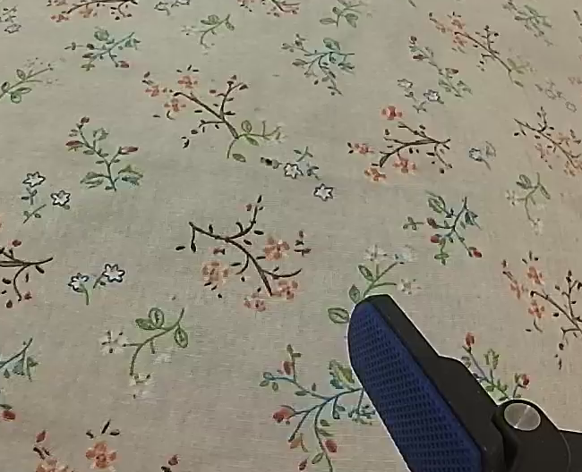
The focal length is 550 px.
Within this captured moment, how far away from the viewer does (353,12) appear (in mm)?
345

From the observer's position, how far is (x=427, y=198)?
0.885 feet

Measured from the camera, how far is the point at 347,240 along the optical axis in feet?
0.82

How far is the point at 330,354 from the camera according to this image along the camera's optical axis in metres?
0.22

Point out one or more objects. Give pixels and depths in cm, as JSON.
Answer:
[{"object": "flowered tabletop", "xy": [257, 144], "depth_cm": 27.0}]

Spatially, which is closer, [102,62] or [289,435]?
[289,435]

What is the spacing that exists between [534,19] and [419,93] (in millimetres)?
173

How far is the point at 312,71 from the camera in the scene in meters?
0.30

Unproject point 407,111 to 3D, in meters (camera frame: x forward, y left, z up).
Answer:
(0.300, -0.067, 0.066)

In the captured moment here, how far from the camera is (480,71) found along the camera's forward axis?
1.120ft

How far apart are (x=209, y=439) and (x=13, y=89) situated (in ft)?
0.69

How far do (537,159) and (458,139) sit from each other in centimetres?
5.6

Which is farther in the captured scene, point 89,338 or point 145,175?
point 145,175

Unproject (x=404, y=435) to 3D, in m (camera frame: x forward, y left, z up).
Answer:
(0.096, -0.022, -0.036)

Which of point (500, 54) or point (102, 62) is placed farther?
point (500, 54)

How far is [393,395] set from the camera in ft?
0.33

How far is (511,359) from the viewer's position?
0.23m

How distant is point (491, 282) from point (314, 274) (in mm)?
87
